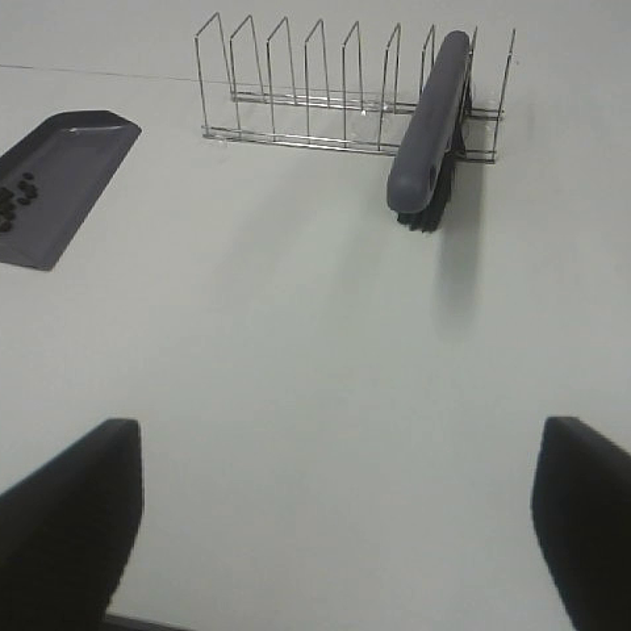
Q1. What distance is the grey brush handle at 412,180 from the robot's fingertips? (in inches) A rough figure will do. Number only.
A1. 12

